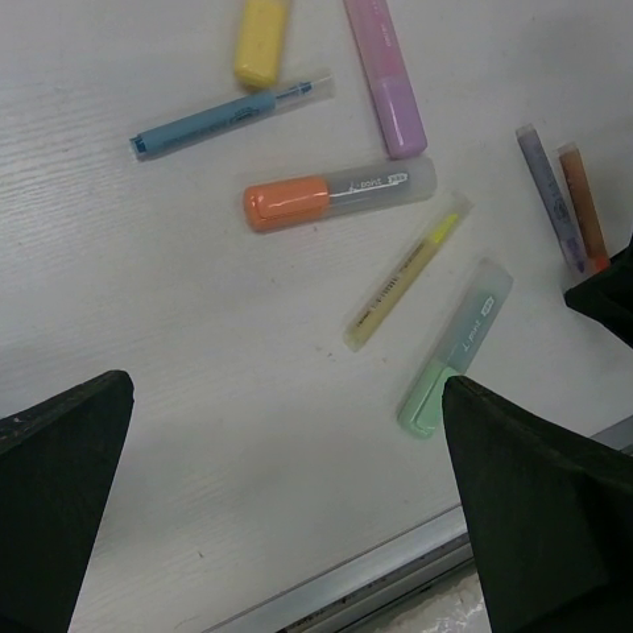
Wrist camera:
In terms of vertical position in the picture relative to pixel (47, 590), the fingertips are further up.
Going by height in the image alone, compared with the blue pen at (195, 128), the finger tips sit lower.
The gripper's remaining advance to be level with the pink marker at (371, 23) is 239 mm.
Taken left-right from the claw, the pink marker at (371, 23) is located 43 mm right.
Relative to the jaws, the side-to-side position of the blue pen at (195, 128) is 51 mm left.
